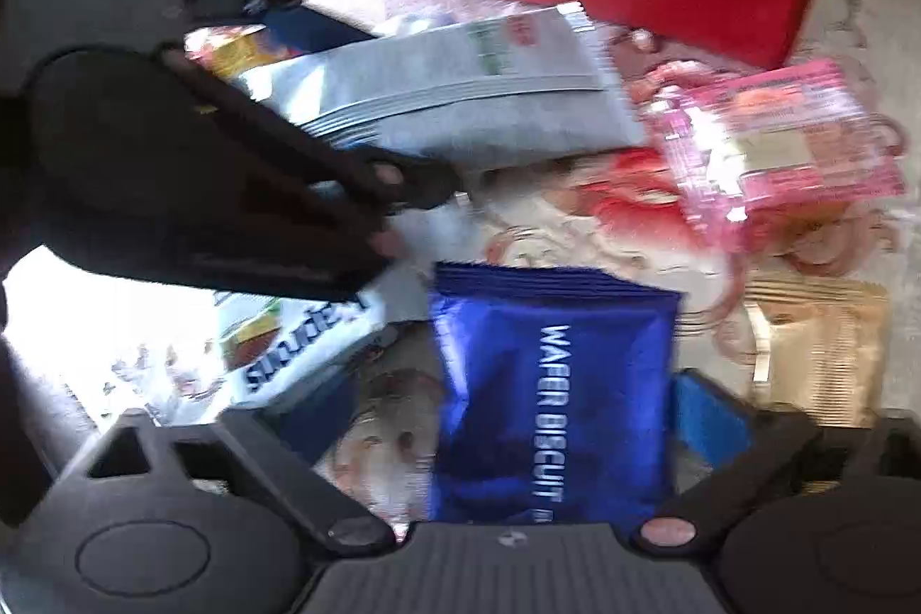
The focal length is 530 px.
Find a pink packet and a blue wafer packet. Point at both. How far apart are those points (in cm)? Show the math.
Pink packet: pixel (761, 148), depth ≈ 15.1 cm
Blue wafer packet: pixel (556, 359), depth ≈ 13.1 cm
Difference across the image ≈ 9.0 cm
Depth difference = 15.1 - 13.1 = 2.0 cm
Distance = sqrt(difference across the image^2 + depth difference^2) = sqrt(9.0^2 + 2.0^2) = 9.2 cm
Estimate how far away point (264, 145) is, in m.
0.103
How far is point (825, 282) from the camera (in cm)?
14.8
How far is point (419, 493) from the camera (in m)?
0.150
